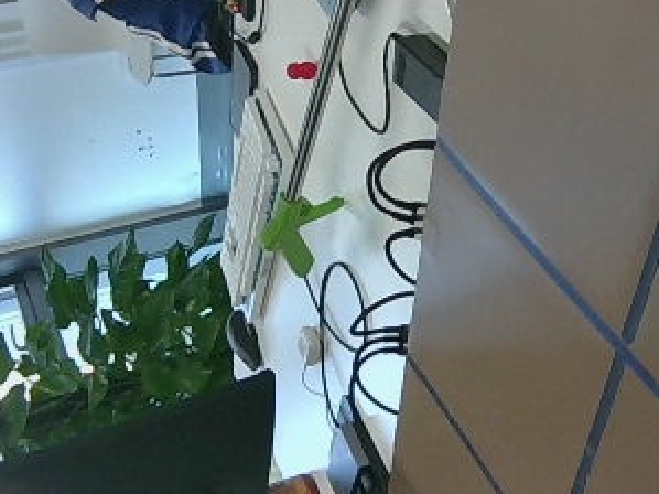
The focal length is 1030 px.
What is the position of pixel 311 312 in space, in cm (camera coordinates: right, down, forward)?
(-2.4, 8.9, 141.1)

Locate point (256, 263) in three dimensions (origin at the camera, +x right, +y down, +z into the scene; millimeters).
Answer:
(-109, 24, 1540)

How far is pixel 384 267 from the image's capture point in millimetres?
1138

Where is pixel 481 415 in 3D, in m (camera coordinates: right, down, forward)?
(0.124, 0.137, 0.841)

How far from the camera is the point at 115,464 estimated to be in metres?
1.114

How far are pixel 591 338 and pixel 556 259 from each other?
56 millimetres

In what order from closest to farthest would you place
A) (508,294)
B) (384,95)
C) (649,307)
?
(649,307) → (508,294) → (384,95)

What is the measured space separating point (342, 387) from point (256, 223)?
268 millimetres

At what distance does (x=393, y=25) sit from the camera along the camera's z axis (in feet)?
3.191

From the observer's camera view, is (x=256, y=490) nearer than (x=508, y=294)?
No

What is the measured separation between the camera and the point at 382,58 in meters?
1.014

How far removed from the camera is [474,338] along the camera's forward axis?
815mm

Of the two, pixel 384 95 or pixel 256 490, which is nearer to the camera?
pixel 384 95

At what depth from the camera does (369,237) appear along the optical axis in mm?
1160

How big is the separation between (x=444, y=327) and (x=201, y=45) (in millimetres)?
1049

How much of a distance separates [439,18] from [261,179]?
52.6 cm

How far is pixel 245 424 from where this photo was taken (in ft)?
3.863

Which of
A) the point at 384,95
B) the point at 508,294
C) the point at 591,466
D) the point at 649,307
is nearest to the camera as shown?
the point at 649,307

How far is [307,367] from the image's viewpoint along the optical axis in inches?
58.12

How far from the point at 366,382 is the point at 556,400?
0.472 meters

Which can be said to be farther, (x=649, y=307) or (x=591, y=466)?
(x=591, y=466)

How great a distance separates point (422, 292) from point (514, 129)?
9.31 inches

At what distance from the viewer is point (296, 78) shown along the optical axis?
46.70 inches
